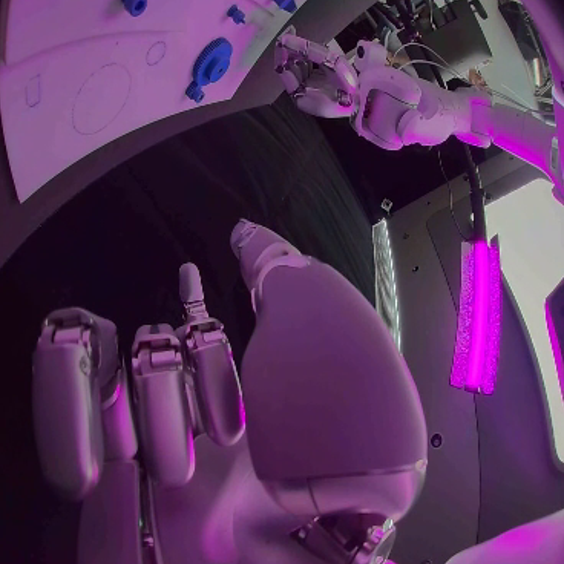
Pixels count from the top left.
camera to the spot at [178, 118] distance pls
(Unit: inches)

11.3 inches

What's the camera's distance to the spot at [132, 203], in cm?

23.4 centimetres

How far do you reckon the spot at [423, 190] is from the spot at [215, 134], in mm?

3398 millimetres

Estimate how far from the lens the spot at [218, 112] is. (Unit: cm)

40.9 centimetres

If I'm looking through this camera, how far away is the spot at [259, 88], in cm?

50.0 centimetres

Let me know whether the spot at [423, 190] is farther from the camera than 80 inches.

Yes

